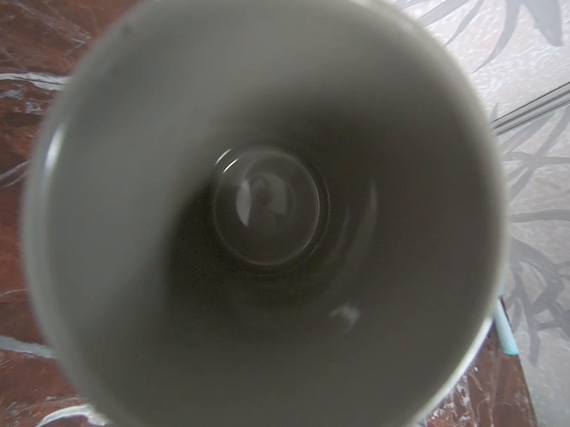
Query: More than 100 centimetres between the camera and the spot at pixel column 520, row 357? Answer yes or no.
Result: No
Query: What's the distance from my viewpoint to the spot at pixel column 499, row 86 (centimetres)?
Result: About 58.5 centimetres
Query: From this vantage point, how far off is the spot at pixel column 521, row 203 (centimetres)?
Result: About 64.7 centimetres
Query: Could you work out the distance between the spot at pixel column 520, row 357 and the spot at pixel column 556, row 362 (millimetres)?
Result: About 64 millimetres
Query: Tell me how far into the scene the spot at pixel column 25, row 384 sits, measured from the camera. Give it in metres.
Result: About 0.181 metres
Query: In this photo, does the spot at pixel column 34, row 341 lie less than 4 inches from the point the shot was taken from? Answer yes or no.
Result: No
